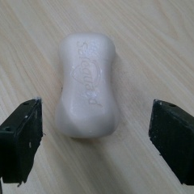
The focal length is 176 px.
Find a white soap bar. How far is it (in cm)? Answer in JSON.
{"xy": [88, 88], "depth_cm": 13.3}
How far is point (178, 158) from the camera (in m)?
0.076
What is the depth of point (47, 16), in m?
0.188
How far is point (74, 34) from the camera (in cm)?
15.3
